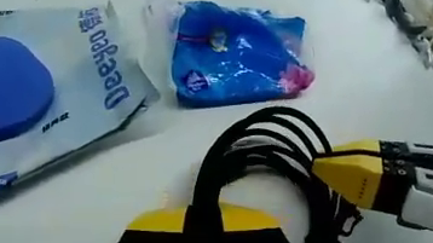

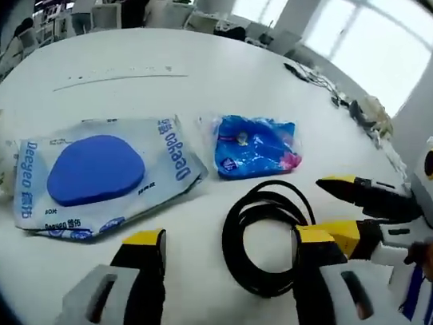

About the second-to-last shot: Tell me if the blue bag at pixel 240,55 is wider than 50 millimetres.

Yes.

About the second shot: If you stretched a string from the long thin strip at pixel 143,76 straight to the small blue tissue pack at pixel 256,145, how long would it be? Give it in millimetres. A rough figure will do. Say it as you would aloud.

Two hundred forty-six millimetres.

